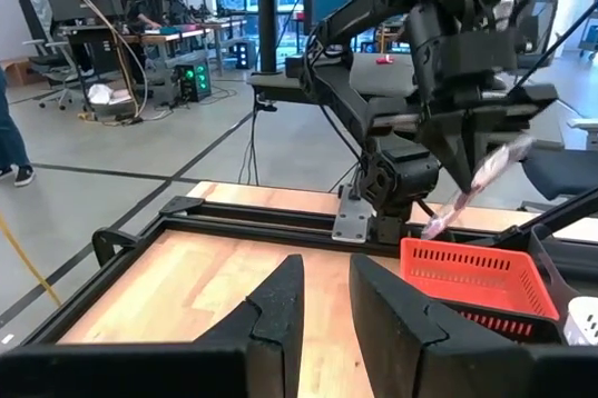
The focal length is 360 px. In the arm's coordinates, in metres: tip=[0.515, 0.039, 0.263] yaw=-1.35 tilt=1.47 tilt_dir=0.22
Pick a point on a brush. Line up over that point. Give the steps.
Brush: pixel (474, 182)
Spot straight below the gripper: below the image
Gap right in the image ~ 0.160 m
Gap up in the image ~ 0.217 m
Image right, in the arm's axes = (cos(yaw), sin(yaw)) = (cos(-1.35), sin(-1.35)) = (0.219, -0.976)
Image up, in the arm's axes = (-sin(yaw), cos(yaw)) = (0.976, 0.219)
Move = gap right * image right + gap up * image up = 0.160 * (0.219, -0.976) + 0.217 * (0.976, 0.219) = (0.247, -0.109) m
New position = tip + move = (0.515, 0.039) + (0.247, -0.109) = (0.762, -0.070) m
Length of the move = sqrt(0.247**2 + (-0.109)**2) = 0.270 m
Lined up to begin with (within 0.02 m)? 0.270 >= 0.02, so no
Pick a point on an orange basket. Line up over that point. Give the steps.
Orange basket: pixel (477, 277)
Spot straight below the gripper: below the image
Gap right in the image ~ 0.224 m
Gap up in the image ~ 0.281 m
Image right, in the arm's axes = (cos(yaw), sin(yaw)) = (cos(-1.35), sin(-1.35)) = (0.219, -0.976)
Image up, in the arm's axes = (-sin(yaw), cos(yaw)) = (0.976, 0.219)
Move = gap right * image right + gap up * image up = 0.224 * (0.219, -0.976) + 0.281 * (0.976, 0.219) = (0.323, -0.157) m
New position = tip + move = (0.515, 0.039) + (0.323, -0.157) = (0.838, -0.118) m
Length of the move = sqrt(0.323**2 + (-0.157)**2) = 0.359 m
Lined up to begin with (within 0.02 m)? 0.359 >= 0.02, so no
